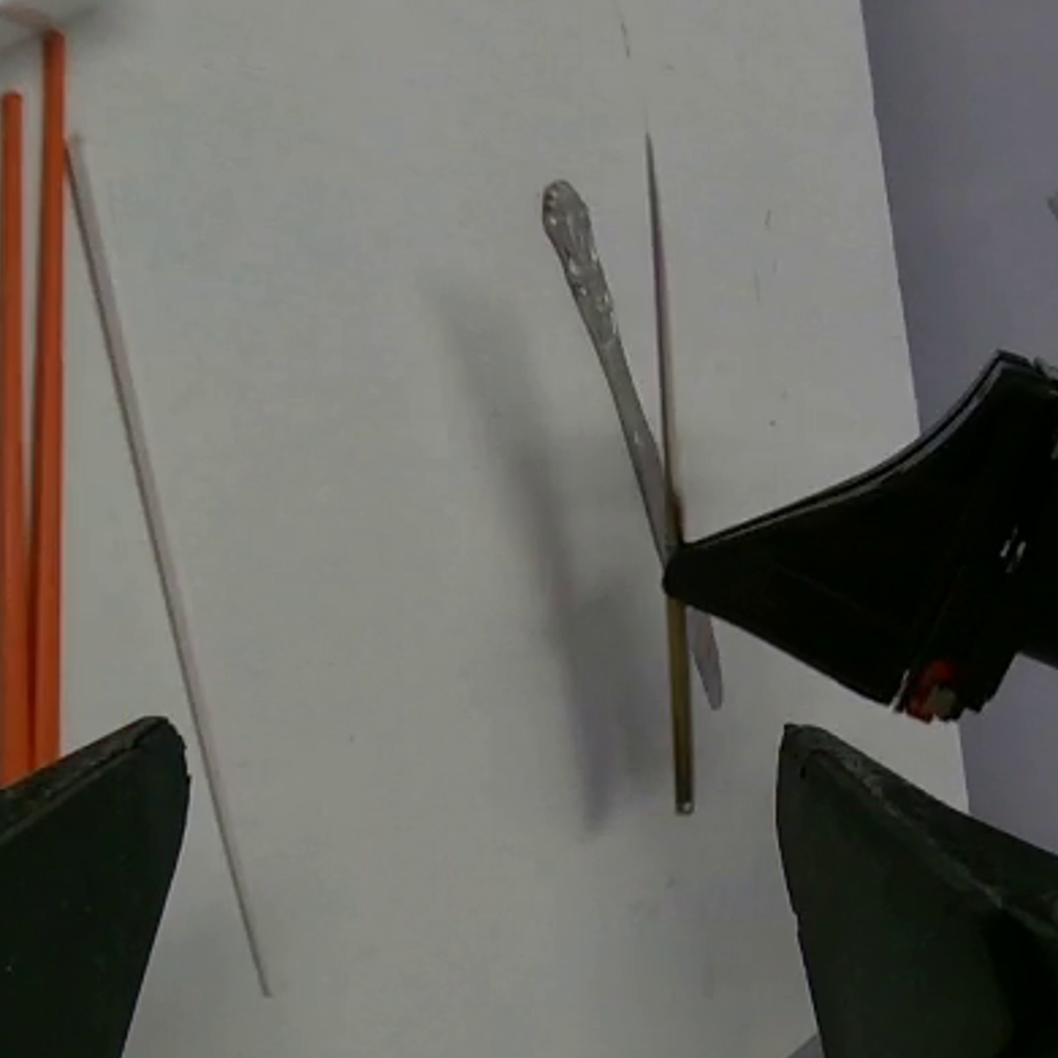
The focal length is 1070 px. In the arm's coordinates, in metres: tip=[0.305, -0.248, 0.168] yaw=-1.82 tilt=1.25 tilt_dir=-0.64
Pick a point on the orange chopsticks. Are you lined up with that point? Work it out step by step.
Orange chopsticks: at (50, 402)
Where the gripper would land if lowered straight down: (3, 775)
Gap right in the picture ≈ 0.000 m
Gap up in the picture ≈ 0.091 m
Picture right, in the arm's axes = (cos(yaw), sin(yaw)) = (cos(-1.82), sin(-1.82)) = (-0.247, -0.969)
Picture up, in the arm's axes = (-sin(yaw), cos(yaw)) = (0.969, -0.247)
Move = gap right × picture right + gap up × picture up = 0.000 × (-0.247, -0.969) + 0.091 × (0.969, -0.247) = (0.088, -0.022) m
Target = tip + move = (0.305, -0.248) + (0.088, -0.022) = (0.393, -0.270) m
Length of the move = √(0.088² + (-0.022)²) = 0.091 m
Lined up (within 0.02 m)? 0.091 ≥ 0.02, so no
